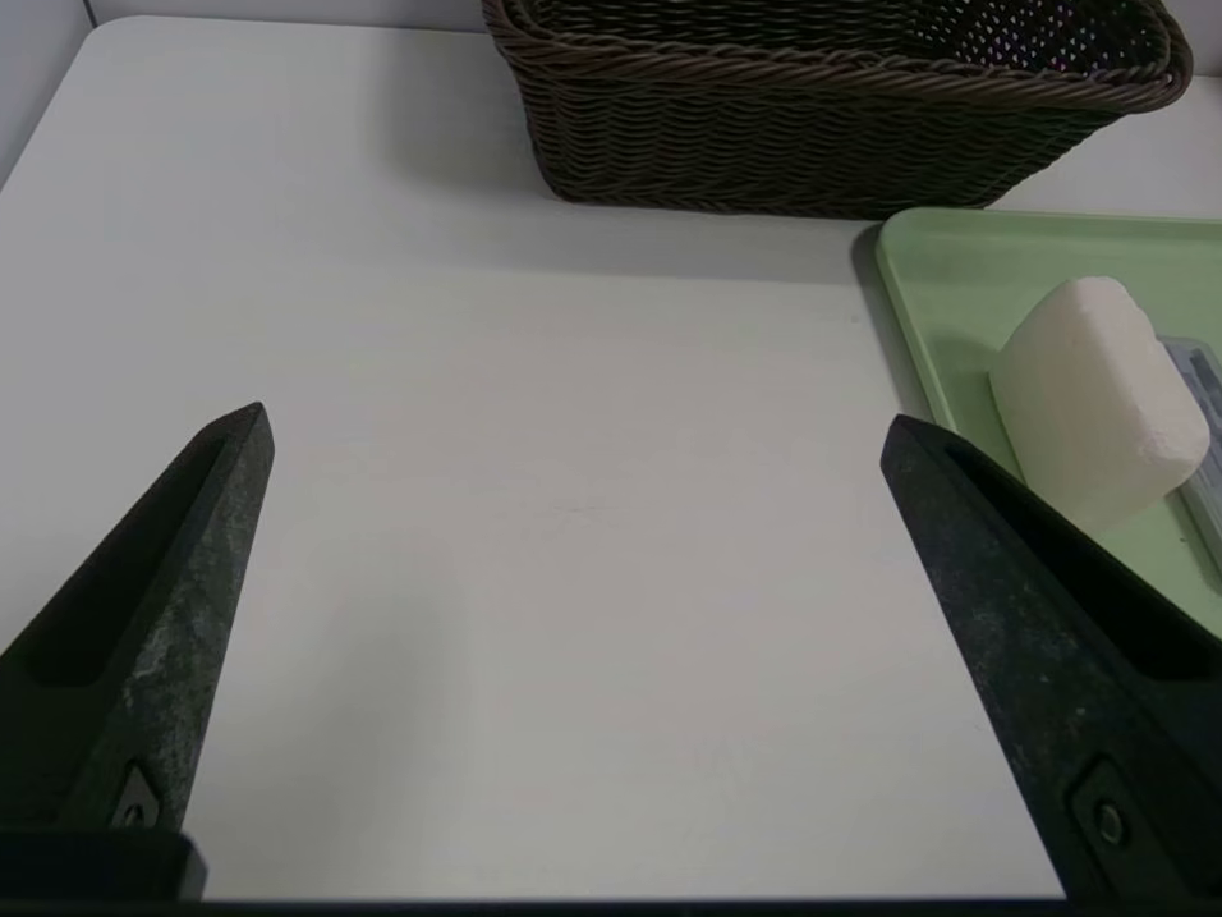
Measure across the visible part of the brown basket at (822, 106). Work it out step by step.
True size: about 25.8 cm
Edge pixels: (524, 107), (1161, 107)
Apparent size = 1161 - 524 = 637 px
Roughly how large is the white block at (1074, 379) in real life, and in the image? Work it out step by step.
True size: about 8.6 cm
Edge pixels: (1034, 309), (1147, 505)
Apparent size = sqrt((1147 - 1034)^2 + (505 - 309)^2) = 226 px
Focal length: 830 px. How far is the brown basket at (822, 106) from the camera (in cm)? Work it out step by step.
Depth = focal length * true size / apparent size = 830 * 25.8 / 637 = 33.6 cm
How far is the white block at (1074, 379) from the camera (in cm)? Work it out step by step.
Depth = focal length * true size / apparent size = 830 * 8.6 / 226 = 31.6 cm
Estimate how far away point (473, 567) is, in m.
0.297
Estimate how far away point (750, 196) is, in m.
0.404
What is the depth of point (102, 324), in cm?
35.3
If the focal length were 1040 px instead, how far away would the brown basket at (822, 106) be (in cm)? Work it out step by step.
Depth = focal length * true size / apparent size = 1040 * 25.8 / 637 = 42.1 cm
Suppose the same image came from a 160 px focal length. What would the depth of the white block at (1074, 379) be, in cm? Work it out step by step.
Depth = focal length * true size / apparent size = 160 * 8.6 / 226 = 6.1 cm
